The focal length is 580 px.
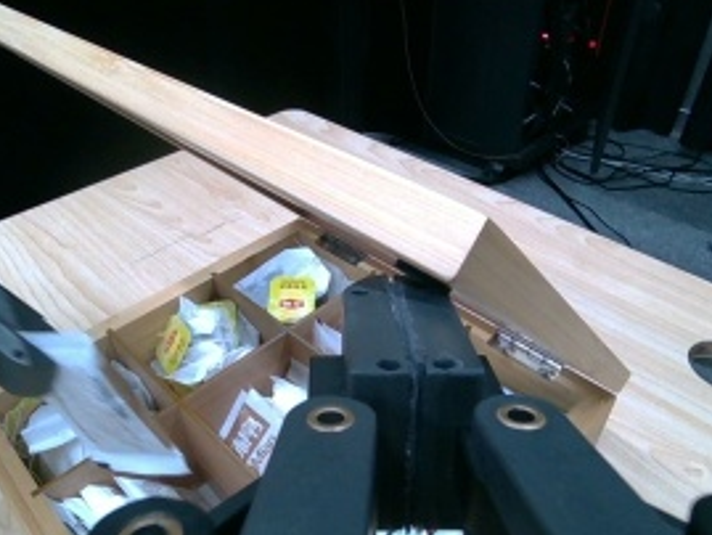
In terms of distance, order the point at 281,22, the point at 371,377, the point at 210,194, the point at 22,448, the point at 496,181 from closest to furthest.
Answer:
the point at 371,377 < the point at 22,448 < the point at 210,194 < the point at 281,22 < the point at 496,181

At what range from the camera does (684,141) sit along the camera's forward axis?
2.217 meters

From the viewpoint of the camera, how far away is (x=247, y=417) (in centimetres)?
28.3

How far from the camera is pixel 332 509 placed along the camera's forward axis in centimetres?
5.5

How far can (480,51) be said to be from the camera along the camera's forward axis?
175.0cm

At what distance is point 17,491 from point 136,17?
1.213 m

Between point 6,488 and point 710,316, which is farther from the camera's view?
point 710,316

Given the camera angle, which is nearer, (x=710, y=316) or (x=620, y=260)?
(x=710, y=316)

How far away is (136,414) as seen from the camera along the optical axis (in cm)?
19.3

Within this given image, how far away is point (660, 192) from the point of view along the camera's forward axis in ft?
6.515

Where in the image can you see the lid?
[221, 133]

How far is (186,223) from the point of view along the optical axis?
20.83 inches

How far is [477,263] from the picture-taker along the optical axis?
92 mm

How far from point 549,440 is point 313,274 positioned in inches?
11.79

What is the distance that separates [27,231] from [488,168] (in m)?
1.640

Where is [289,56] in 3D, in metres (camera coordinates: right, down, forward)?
(-0.186, -0.588, 1.619)

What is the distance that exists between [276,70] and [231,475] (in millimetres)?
1492

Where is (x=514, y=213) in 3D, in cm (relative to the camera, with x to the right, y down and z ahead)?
(14.8, -5.0, 54.1)
